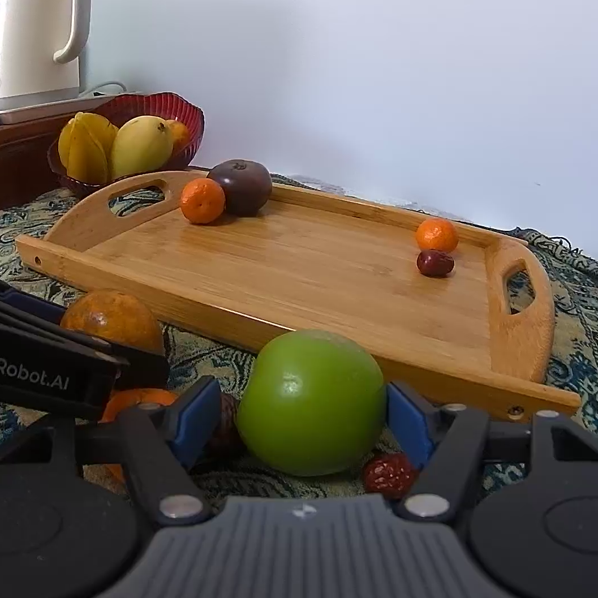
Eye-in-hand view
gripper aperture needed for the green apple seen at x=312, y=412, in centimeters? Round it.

around 5cm

